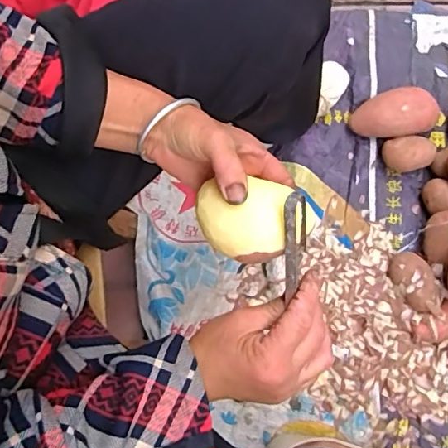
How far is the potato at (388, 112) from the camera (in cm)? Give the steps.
Opposite edges: (349, 120), (439, 109)
True span ≈ 15.2 cm
Apparent span = √((439 − 349)² + (120 − 109)²) = 91 px
Focal length ≈ 500 px
Depth = focal length × true span ÷ apparent span = 500 × 15.2 ÷ 91 = 83.5 cm
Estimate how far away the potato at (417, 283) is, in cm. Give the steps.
Opposite edges: (396, 253), (438, 314)
True span ≈ 11.6 cm
Apparent span = √((438 − 396)² + (314 − 253)²) = 74 px
Depth = focal length × true span ÷ apparent span = 500 × 11.6 ÷ 74 = 78.4 cm
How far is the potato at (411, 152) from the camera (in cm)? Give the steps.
Opposite edges: (381, 158), (436, 150)
True span ≈ 9.2 cm
Apparent span = √((436 − 381)² + (158 − 150)²) = 56 px
Depth = focal length × true span ÷ apparent span = 500 × 9.2 ÷ 56 = 82.1 cm
